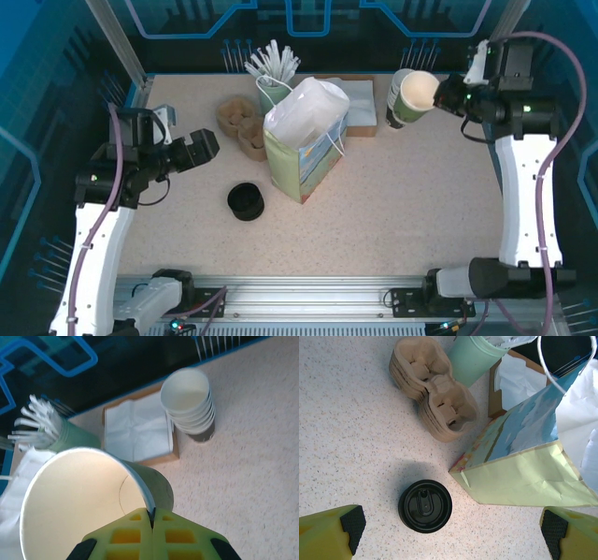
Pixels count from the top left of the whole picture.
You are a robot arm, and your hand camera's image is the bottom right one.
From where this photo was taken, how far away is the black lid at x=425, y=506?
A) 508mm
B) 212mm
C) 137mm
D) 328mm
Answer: D)
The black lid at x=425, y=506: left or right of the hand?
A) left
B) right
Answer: A)
